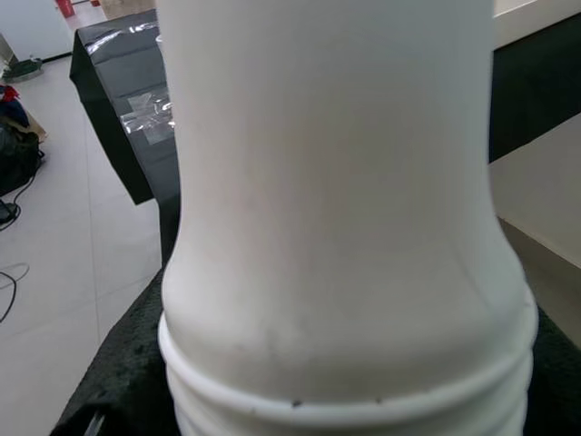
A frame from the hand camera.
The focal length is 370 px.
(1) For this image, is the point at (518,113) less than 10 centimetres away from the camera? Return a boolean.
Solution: False
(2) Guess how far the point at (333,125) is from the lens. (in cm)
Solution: The camera is 6.1 centimetres from the point at (333,125).
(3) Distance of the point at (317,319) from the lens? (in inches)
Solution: That's 2.4 inches.
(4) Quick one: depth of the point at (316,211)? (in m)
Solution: The depth is 0.063 metres.
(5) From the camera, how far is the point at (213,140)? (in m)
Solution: Approximately 0.067 metres.
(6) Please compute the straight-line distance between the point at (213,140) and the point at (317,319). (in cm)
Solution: Best guess: 3.6 centimetres.
